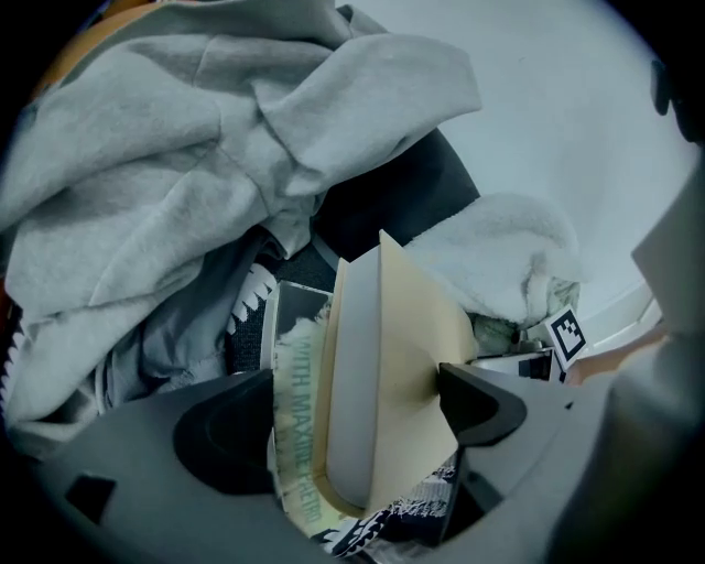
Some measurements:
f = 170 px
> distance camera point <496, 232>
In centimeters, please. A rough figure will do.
approx. 20 cm
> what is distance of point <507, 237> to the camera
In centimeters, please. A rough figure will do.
approx. 19 cm
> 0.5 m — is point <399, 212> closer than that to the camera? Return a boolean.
true
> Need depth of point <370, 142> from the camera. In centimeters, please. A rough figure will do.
approx. 11 cm
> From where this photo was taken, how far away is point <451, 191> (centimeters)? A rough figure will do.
approx. 24 cm
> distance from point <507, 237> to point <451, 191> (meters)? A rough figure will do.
approx. 0.12 m
